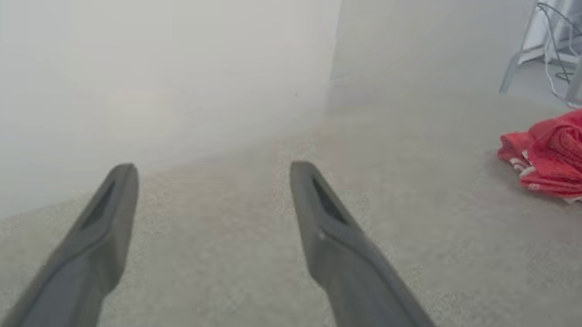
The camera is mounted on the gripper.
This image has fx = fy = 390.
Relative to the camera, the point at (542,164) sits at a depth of 35.0 cm.
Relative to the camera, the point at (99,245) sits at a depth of 7.6 cm.
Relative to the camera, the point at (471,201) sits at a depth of 33.3 cm.
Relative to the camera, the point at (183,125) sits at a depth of 55.8 cm.
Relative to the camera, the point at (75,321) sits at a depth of 6.4 cm.
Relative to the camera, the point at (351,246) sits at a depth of 8.2 cm.
